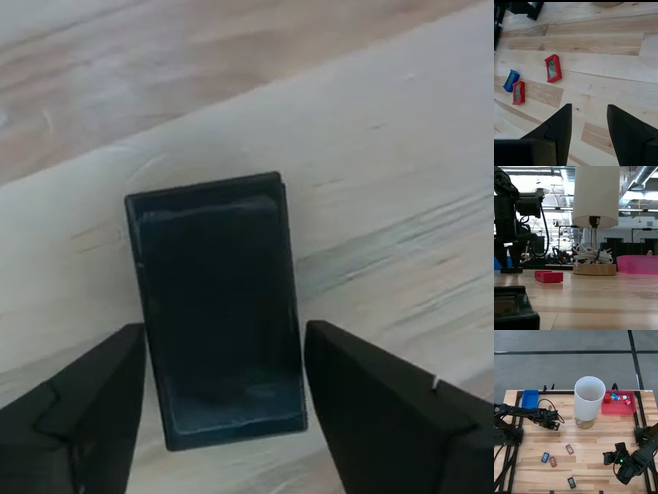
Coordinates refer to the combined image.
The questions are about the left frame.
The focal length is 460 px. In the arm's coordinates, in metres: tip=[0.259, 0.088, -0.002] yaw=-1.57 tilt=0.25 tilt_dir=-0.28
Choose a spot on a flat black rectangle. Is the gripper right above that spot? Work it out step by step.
Flat black rectangle: at (216, 308)
Going straight down, the gripper lands at: (231, 343)
Gap right in the picture: about -0.005 m
Gap up in the picture: about 0.009 m
Picture right, in the arm's axes = (cos(yaw), sin(yaw)) = (cos(-1.57), sin(-1.57)) = (0.001, -1.000)
Picture up, in the arm's axes = (-sin(yaw), cos(yaw)) = (1.000, 0.001)
Move = gap right * picture right + gap up * picture up = -0.005 * (0.001, -1.000) + 0.009 * (1.000, 0.001) = (0.009, 0.005) m
Goal = tip + move = (0.259, 0.088) + (0.009, 0.005) = (0.268, 0.093) m
Distance to move = sqrt(0.009^2 + 0.005^2) = 0.010 m
Lined up (within 0.02 m)? 0.010 < 0.02, so yes
